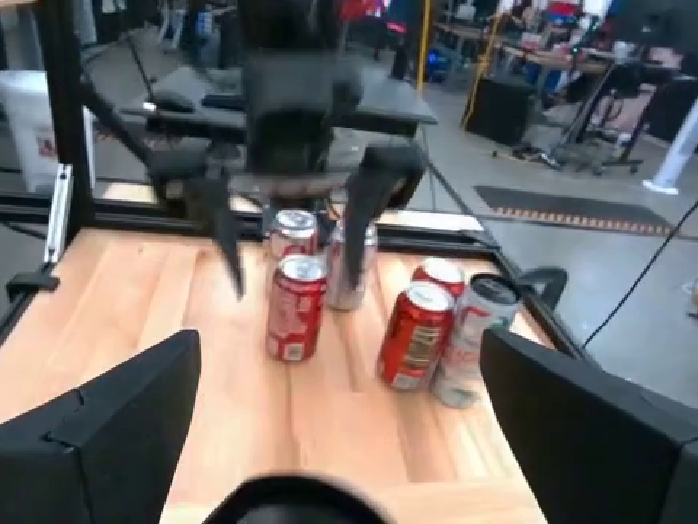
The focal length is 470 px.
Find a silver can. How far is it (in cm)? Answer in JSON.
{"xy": [490, 300], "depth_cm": 47.6}
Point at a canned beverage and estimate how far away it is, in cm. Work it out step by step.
Pixel: (423, 310)
Endpoints: (397, 387), (434, 284)
Size in pixels = √((434 − 397)² + (387 − 284)²) = 109 px
True size ≈ 12.8 cm
Depth = focal length × true size ÷ size in pixels = 470 × 12.8 ÷ 109 = 55.2 cm
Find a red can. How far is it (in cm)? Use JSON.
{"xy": [439, 271], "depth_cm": 56.7}
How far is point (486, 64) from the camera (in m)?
4.698
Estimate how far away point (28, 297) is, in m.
0.612
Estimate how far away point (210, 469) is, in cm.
44.2
